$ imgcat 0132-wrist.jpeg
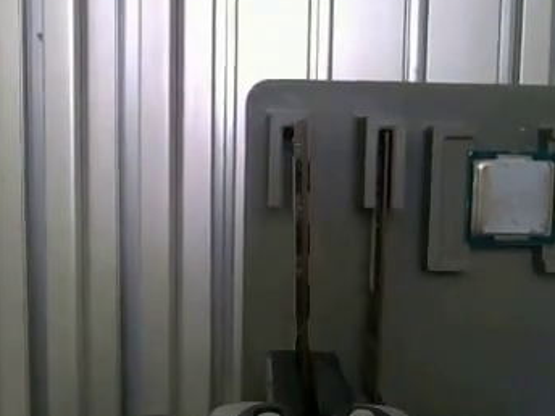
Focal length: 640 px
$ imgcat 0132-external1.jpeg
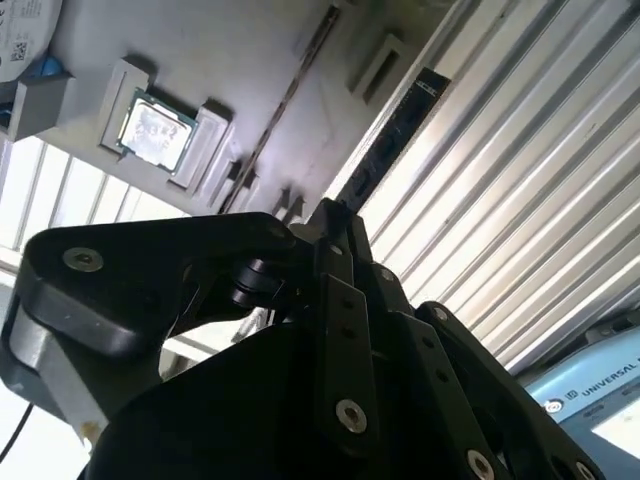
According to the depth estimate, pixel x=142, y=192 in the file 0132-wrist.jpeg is 26.3 cm from the camera.
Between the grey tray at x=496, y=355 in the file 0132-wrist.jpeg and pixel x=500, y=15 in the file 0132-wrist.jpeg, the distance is 14.0 cm.
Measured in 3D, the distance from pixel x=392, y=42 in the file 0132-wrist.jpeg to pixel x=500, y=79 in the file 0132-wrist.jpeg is 4.8 cm.
